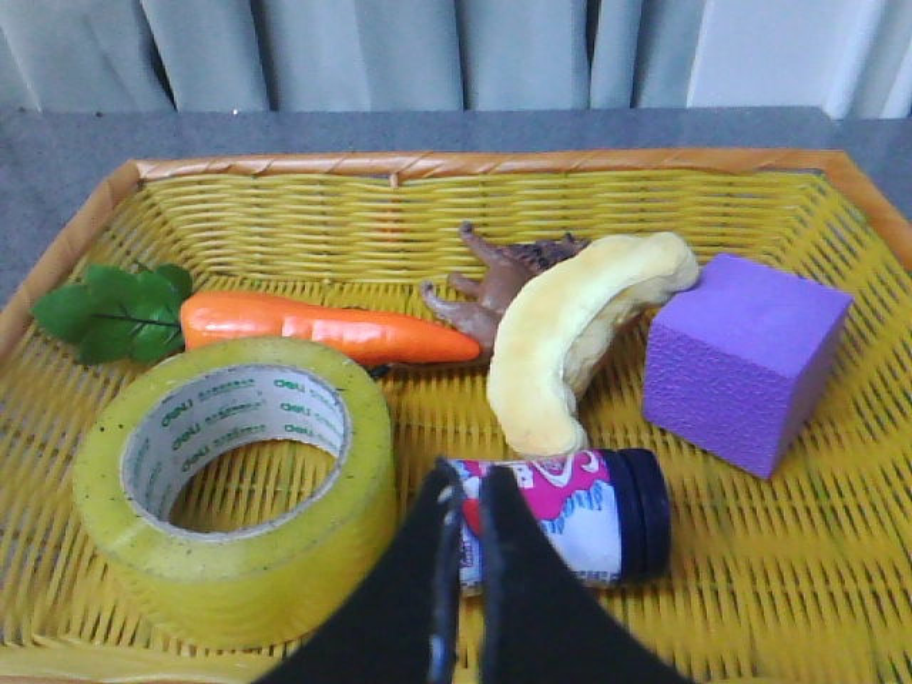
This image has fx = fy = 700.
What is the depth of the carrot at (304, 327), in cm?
33.0
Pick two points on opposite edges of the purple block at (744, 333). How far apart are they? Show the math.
Actual span ≈ 8.3 cm
Edges: (705, 448), (768, 267)
Apparent span = sqrt((768 - 705)^2 + (448 - 267)^2) = 192 px
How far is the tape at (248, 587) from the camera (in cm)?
23.4
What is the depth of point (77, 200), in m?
0.485
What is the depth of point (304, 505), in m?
0.241
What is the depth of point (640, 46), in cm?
56.8
